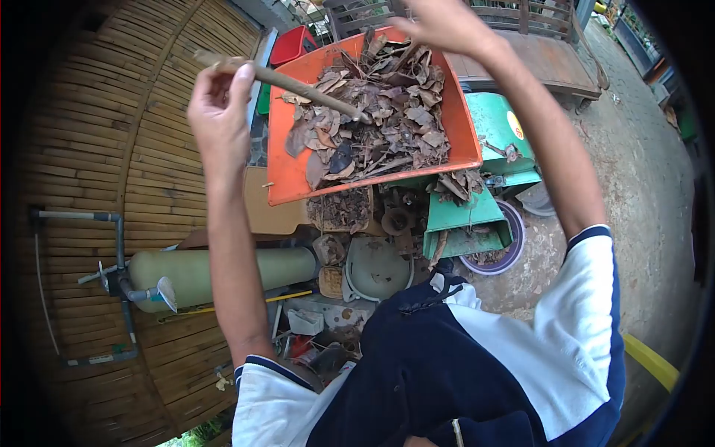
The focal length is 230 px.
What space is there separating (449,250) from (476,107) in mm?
430

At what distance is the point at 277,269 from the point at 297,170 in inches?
34.10

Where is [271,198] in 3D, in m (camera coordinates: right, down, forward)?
(-0.168, -0.058, 0.405)

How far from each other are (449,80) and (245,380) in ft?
1.789

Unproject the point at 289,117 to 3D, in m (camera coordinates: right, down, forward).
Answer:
(-0.152, -0.241, 0.432)

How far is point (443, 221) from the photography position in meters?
0.542

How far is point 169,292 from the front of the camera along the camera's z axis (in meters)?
0.481

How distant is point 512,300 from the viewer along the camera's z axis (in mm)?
1253

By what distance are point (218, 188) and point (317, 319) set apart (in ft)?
4.636

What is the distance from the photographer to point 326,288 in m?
1.691

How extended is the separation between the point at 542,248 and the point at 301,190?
155.1 cm

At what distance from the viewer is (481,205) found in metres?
0.518

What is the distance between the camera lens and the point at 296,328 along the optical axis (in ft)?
4.581

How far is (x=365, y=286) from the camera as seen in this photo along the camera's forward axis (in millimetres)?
1533

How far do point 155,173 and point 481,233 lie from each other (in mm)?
1370

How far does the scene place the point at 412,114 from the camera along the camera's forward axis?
14.36 inches

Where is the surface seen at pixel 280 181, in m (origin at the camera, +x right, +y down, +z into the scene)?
(-0.156, -0.093, 0.417)

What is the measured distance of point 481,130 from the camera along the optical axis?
493mm
